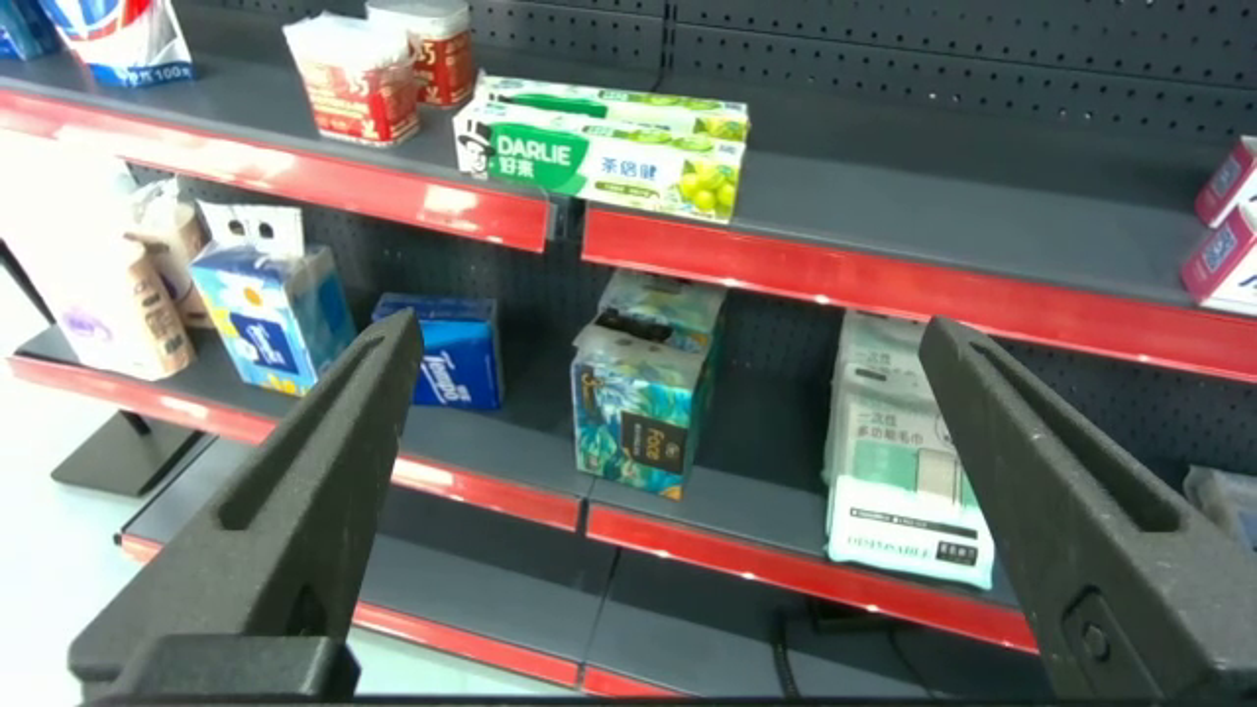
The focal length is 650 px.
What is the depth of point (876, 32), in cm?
63.6
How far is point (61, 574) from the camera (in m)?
1.328
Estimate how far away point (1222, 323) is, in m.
0.428
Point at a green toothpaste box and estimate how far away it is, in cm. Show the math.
Position in the image: (592, 158)
Edge pixels: (456, 136), (736, 183)
Apparent span = sqrt((736 - 456)^2 + (183 - 136)^2) = 284 px
Real span ≈ 21.7 cm
Distance = focal length * real span / apparent span = 650 * 21.7 / 284 = 49.7 cm
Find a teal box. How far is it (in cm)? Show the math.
Position in the image: (272, 295)
Edge pixels: (221, 333), (342, 295)
Apparent span = sqrt((342 - 221)^2 + (333 - 295)^2) = 127 px
Real span ≈ 15.8 cm
Distance = focal length * real span / apparent span = 650 * 15.8 / 127 = 80.9 cm
